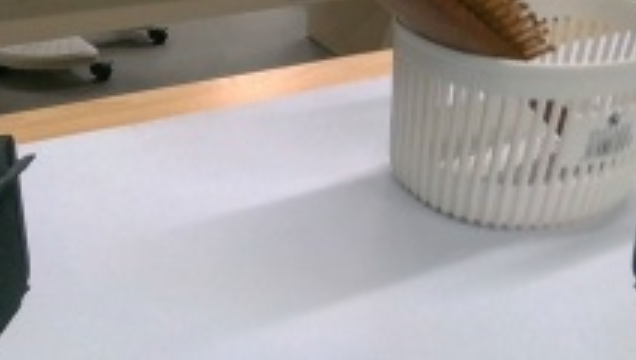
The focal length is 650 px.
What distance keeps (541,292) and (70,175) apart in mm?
275

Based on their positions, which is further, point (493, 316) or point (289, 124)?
point (289, 124)

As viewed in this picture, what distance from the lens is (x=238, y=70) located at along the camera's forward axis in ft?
6.56

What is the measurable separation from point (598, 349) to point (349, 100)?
0.864 feet

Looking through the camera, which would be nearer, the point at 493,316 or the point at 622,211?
the point at 493,316

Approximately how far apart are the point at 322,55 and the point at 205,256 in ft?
6.12

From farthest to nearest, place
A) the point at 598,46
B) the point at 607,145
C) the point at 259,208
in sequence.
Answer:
the point at 598,46, the point at 259,208, the point at 607,145

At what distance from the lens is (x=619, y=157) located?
360 millimetres

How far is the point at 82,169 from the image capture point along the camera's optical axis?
0.40 m

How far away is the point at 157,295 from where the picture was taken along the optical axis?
31.3 cm

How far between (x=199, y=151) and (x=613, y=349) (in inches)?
10.25

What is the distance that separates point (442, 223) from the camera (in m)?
0.37

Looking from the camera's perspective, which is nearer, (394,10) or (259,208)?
(394,10)

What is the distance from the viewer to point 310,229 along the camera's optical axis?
36.4 centimetres

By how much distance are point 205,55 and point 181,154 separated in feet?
5.72

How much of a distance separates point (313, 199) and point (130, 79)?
1.66 metres

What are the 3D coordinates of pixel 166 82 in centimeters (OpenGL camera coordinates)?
(-45.8, 29.4, -191.3)

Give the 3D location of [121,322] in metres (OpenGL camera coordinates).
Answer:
(-0.090, -0.065, -0.296)

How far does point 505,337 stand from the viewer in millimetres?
304

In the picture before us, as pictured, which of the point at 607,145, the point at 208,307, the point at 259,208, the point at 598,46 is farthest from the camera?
the point at 598,46

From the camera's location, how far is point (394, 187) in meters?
0.40

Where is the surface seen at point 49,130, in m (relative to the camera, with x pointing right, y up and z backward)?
(-0.207, 0.038, -0.483)

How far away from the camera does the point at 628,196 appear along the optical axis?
406 millimetres
